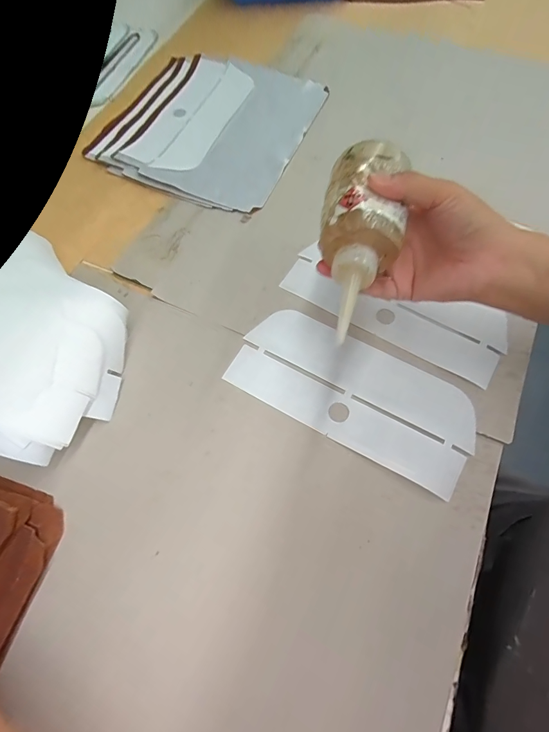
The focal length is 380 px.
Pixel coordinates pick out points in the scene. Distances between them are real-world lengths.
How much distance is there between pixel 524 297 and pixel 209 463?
0.275m

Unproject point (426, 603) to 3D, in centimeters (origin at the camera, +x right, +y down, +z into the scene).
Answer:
(11.1, 17.4, 27.5)

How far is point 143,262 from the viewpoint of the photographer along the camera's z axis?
0.412 metres

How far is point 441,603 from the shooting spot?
273 mm

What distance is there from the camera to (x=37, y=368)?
308 mm

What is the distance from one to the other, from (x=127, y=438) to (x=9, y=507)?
0.318ft

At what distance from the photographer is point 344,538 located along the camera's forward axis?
29.9 cm

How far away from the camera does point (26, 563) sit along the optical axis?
0.918 ft

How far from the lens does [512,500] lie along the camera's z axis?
16.23 inches

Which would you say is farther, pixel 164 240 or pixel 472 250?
pixel 164 240

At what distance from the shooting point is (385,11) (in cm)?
62.9

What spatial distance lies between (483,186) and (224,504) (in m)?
0.859

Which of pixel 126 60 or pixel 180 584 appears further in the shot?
pixel 126 60

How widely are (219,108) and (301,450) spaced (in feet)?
1.527

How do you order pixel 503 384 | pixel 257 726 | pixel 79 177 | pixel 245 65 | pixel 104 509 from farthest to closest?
pixel 245 65 > pixel 79 177 > pixel 503 384 > pixel 104 509 > pixel 257 726

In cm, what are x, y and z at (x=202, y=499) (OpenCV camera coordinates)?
(-6.0, 11.1, 31.2)

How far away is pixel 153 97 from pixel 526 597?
682 mm

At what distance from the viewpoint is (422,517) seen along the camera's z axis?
0.967 ft

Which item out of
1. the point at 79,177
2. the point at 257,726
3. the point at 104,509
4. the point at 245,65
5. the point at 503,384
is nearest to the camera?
the point at 257,726

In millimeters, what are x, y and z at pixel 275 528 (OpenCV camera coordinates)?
(1, 133, 308)

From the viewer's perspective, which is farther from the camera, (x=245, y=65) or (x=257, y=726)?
(x=245, y=65)

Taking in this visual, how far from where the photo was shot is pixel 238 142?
0.477 m

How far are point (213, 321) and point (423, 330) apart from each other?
20.7 cm
